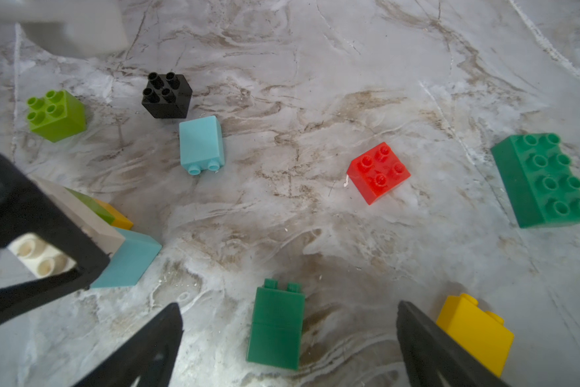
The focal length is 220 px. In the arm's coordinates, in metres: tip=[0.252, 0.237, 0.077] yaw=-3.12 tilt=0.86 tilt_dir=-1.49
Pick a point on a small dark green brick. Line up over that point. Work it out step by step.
Small dark green brick: at (276, 327)
Spot straight below the gripper: (296, 306)
Offset right in the image: about -0.012 m
Offset up in the image: about -0.012 m
Image right, in the arm's axes = (cos(yaw), sin(yaw)) = (cos(-3.12), sin(-3.12)) = (-1.000, -0.022)
Image up, in the arm's axes = (-sin(yaw), cos(yaw)) = (0.022, -1.000)
Move = offset right * image right + offset up * image up = -0.012 * (-1.000, -0.022) + (-0.012) * (0.022, -1.000) = (0.012, 0.012) m
Target = tip + move = (0.252, 0.237) + (0.012, 0.012) = (0.264, 0.249) m
Distance to move = sqrt(0.012^2 + 0.012^2) = 0.017 m
Lined up to begin with (within 0.02 m)? 0.017 < 0.02, so yes
